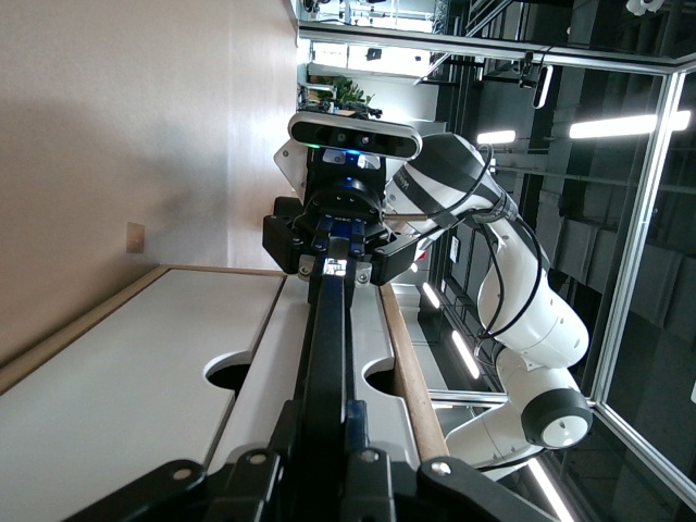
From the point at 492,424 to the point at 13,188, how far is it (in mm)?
765

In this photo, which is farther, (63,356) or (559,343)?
(559,343)

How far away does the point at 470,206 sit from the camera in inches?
21.38

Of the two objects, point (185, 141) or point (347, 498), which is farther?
point (185, 141)

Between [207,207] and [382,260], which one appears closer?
[382,260]

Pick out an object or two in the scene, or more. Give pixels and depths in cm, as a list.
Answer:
- handle (330, 336): 18.5 cm

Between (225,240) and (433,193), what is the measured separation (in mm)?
300

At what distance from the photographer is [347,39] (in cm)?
122.2

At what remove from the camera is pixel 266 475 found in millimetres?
109

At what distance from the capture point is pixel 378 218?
1.113ft

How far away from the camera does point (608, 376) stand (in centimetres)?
147.0

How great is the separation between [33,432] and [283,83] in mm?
1031

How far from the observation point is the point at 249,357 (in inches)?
9.64

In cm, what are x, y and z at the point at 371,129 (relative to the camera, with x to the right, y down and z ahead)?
(1.5, -10.3, 32.0)

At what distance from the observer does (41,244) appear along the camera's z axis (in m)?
0.224

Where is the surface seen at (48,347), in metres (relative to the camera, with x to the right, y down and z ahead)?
(-0.165, 0.045, 0.227)

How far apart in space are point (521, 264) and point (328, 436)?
20.35 inches

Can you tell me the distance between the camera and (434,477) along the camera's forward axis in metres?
0.106
